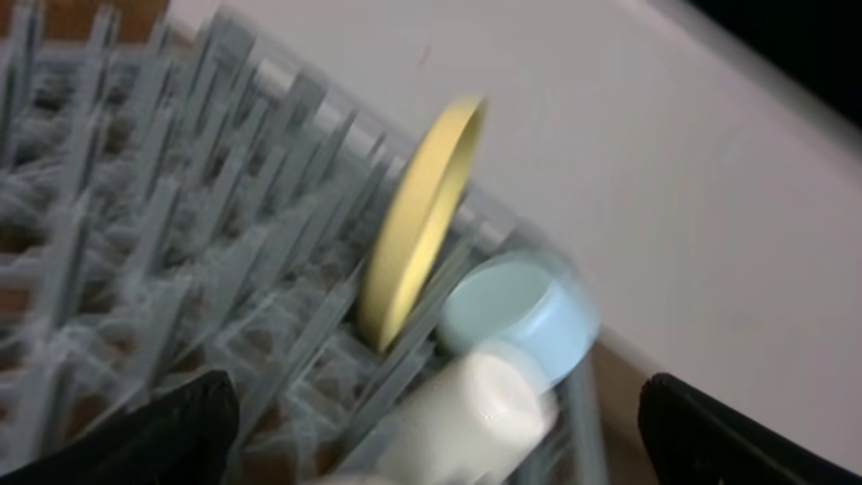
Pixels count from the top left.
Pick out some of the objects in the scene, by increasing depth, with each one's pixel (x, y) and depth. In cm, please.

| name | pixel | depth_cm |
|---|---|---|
| white cup | [481, 415] | 21.5 |
| yellow plate | [414, 228] | 23.9 |
| gray dish rack | [170, 216] | 24.3 |
| light blue cup | [529, 302] | 31.2 |

